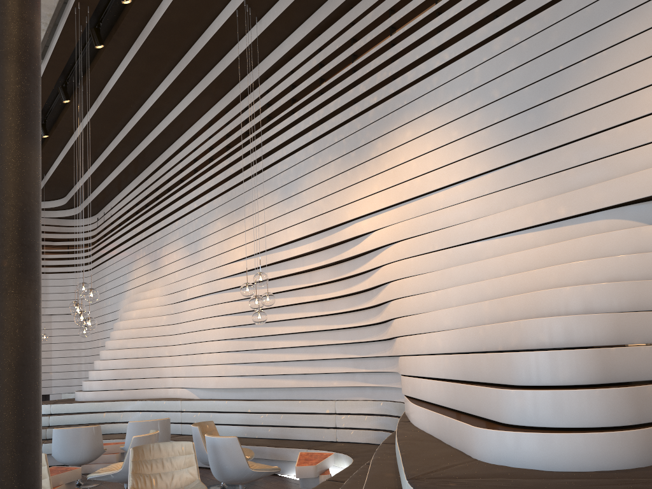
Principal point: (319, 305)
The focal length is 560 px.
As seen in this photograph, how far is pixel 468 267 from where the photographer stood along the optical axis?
14.8ft

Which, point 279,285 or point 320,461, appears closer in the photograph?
point 320,461

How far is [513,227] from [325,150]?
2702 mm

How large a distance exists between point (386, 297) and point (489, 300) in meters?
1.51

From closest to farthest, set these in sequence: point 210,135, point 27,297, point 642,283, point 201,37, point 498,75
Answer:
1. point 27,297
2. point 642,283
3. point 498,75
4. point 201,37
5. point 210,135

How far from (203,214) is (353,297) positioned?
3512 millimetres

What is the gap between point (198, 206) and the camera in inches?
354

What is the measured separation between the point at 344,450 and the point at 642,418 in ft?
14.3

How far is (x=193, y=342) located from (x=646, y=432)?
7.51 meters

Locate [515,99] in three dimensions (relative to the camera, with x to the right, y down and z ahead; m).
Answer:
(1.51, -1.58, 4.32)

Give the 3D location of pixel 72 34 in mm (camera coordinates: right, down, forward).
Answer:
(-3320, -3642, 7540)

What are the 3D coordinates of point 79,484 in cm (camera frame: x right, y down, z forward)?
(-303, 227, 711)

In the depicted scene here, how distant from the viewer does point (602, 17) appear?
3788 mm

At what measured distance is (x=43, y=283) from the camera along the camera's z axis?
1411 centimetres

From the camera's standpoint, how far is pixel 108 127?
1007 cm

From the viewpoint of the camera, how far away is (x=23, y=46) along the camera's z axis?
9.22 ft

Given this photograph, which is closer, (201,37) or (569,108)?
(569,108)

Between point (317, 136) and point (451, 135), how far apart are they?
6.57 ft

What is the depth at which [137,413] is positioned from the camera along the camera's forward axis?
930 centimetres

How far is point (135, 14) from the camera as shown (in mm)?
7198

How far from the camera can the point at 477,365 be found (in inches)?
133

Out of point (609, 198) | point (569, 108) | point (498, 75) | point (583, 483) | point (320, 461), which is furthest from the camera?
point (320, 461)

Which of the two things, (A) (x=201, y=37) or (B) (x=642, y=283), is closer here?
(B) (x=642, y=283)
